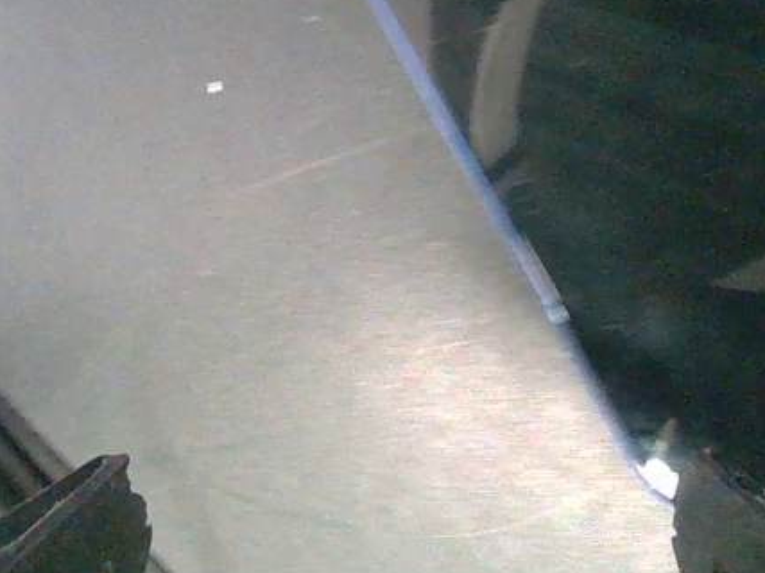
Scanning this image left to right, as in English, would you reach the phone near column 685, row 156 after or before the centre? after
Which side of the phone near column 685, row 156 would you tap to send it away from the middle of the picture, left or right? left
